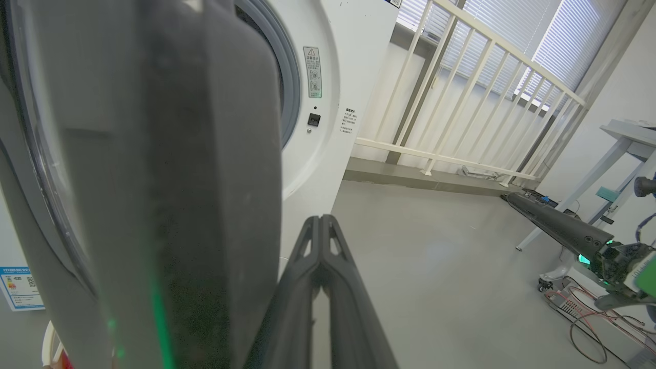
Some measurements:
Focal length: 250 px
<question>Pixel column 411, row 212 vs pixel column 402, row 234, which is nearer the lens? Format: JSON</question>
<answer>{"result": "pixel column 402, row 234"}</answer>
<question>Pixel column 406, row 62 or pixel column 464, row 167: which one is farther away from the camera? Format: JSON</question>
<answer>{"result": "pixel column 464, row 167"}</answer>
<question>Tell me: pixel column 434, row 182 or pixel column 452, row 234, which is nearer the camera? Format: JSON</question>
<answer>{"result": "pixel column 452, row 234"}</answer>
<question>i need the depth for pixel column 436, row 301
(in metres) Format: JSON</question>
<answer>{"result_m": 0.78}</answer>
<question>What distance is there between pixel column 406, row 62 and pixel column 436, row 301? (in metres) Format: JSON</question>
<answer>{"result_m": 1.06}</answer>
